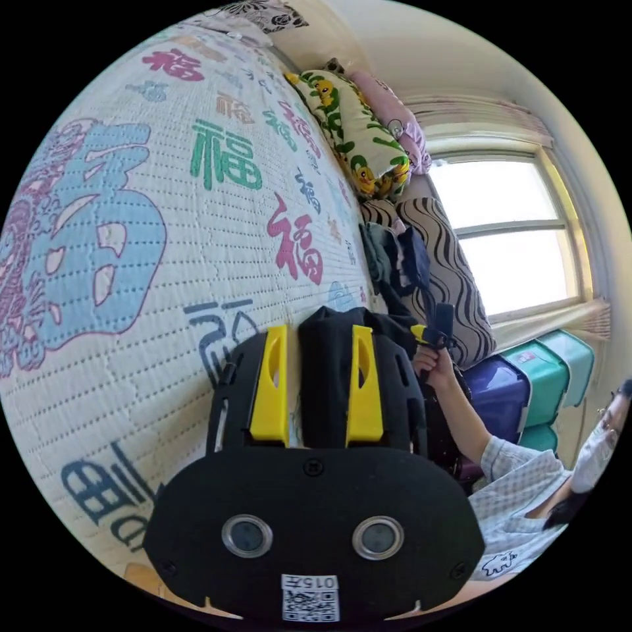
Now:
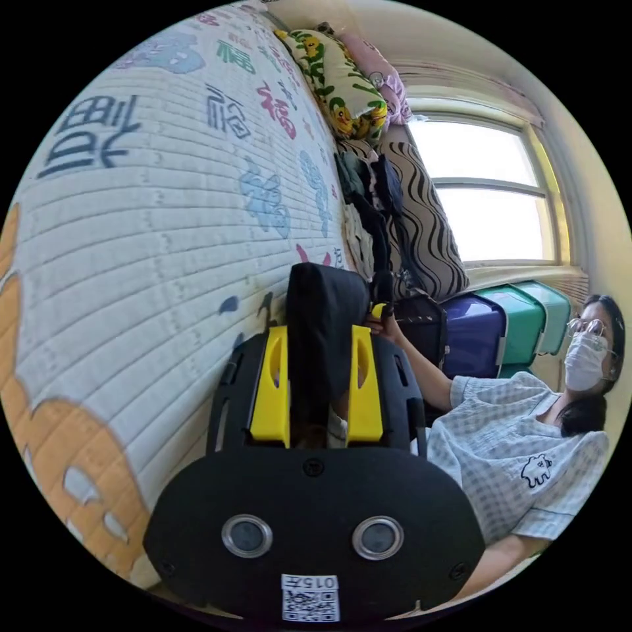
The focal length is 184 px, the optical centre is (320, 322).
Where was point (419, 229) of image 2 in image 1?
[446, 295]
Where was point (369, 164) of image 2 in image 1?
[396, 236]
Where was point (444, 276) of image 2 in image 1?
[471, 343]
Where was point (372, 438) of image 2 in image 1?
on the gripper
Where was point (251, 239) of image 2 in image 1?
hidden
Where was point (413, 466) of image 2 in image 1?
on the gripper
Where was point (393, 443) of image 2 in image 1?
on the gripper
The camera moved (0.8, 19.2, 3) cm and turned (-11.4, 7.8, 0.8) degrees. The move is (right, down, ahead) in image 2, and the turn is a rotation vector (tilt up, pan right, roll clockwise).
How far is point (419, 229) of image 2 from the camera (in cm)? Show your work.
Match in image 1: (446, 295)
Lens distortion: too large to triangulate
Depth by eye ≈ 86.5 cm
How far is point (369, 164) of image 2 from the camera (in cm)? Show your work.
Match in image 1: (396, 236)
Lens distortion: too large to triangulate
Depth by eye ≈ 60.9 cm
